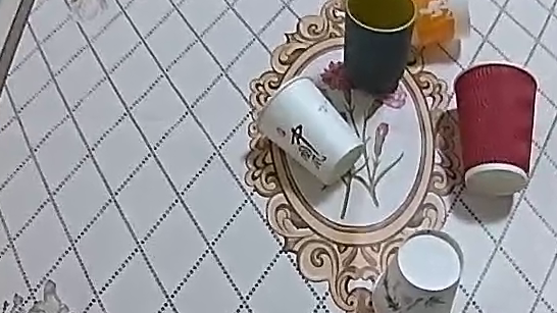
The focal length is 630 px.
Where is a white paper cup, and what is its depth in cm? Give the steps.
Position in the image: (309, 129)
Edge pixels: (274, 94), (350, 173)
Size in the image = √((350 - 274)² + (173 - 94)²) = 110 px
Actual size ≈ 10.2 cm
Distance = focal length · actual size / size in the image = 630 · 10.2 / 110 = 58.4 cm
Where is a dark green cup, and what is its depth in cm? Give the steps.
Position in the image: (378, 39)
Edge pixels: (345, 38), (412, 43)
Size in the image = √((412 - 345)² + (43 - 38)²) = 67 px
Actual size ≈ 6.6 cm
Distance = focal length · actual size / size in the image = 630 · 6.6 / 67 = 62.1 cm
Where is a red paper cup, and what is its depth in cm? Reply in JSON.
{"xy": [494, 129], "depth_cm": 55.3}
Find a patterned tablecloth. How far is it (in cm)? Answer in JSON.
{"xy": [165, 246], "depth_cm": 57.7}
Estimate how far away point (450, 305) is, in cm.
48.6
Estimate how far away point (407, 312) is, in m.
0.487
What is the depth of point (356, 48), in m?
0.608
